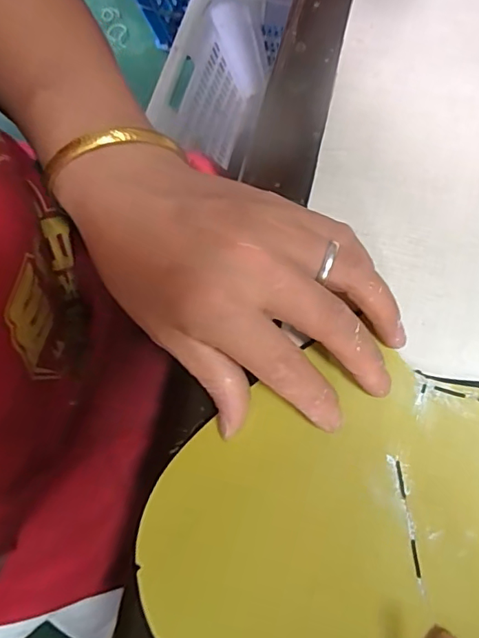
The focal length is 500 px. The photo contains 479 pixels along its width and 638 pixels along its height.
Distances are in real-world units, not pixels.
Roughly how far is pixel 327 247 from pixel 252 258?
0.036 metres

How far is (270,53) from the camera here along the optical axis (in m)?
0.971

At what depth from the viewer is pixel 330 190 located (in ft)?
0.866

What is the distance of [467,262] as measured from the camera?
241 mm

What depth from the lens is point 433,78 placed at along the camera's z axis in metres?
0.268

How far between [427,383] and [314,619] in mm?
112

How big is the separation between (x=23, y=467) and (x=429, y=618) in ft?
0.586

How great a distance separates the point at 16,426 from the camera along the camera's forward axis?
226 mm

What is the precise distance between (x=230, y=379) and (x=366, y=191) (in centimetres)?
12.3

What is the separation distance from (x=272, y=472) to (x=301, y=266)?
102 mm

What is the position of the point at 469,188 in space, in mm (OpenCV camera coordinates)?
(128, -71, 247)

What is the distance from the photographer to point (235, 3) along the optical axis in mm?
903

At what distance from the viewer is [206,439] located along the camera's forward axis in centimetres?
25.5

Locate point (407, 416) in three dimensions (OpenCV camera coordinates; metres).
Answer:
(0.083, 0.046, 0.229)

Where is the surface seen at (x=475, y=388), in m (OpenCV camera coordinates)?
(0.117, 0.034, 0.225)

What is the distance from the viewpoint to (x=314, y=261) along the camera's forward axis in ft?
0.694

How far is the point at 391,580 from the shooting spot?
0.218 m

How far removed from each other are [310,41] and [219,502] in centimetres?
25.9
